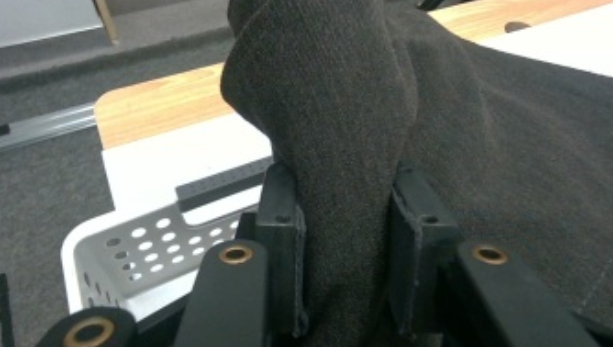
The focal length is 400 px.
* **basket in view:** yep
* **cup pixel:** no cup in this image
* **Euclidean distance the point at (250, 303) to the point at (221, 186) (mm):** 192
